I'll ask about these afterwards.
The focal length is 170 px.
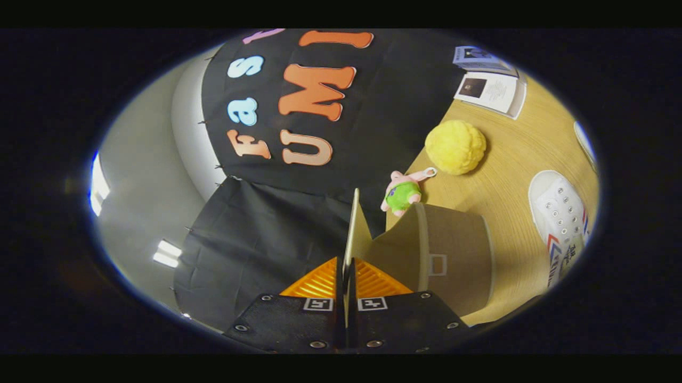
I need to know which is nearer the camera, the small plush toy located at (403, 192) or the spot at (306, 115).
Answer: the small plush toy located at (403, 192)
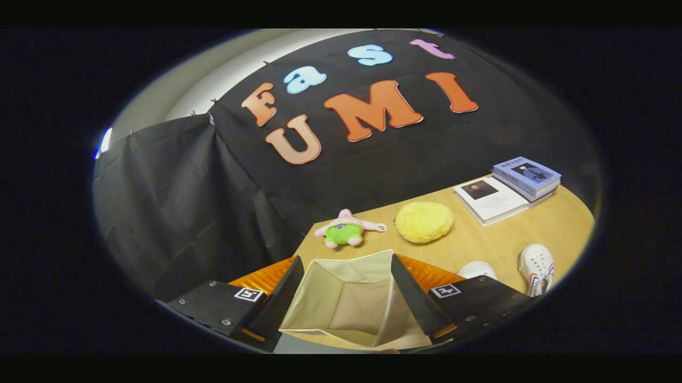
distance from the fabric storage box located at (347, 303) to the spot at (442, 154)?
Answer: about 75.4 cm
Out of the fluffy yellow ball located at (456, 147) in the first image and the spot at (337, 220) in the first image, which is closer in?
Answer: the fluffy yellow ball located at (456, 147) in the first image
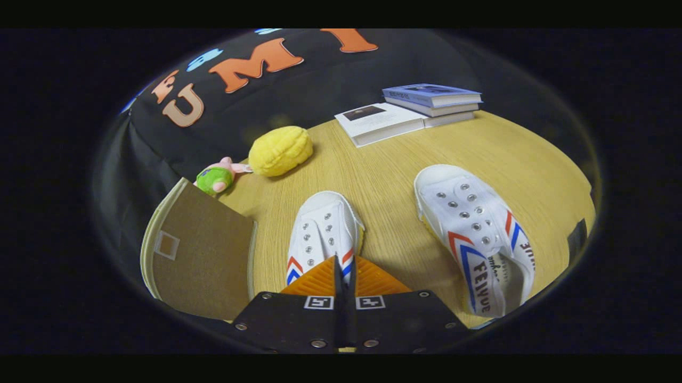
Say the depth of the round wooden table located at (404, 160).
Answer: about 27.6 cm
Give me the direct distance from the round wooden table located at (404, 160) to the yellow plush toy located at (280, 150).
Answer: about 23.6 cm
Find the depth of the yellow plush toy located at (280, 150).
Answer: about 32.0 cm
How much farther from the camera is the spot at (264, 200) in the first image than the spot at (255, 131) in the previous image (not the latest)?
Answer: 27.0 cm
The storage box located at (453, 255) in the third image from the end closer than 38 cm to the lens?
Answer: yes
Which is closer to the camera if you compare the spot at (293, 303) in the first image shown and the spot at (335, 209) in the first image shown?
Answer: the spot at (293, 303) in the first image shown
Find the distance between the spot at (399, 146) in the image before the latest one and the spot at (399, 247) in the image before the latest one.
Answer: about 50.3 cm
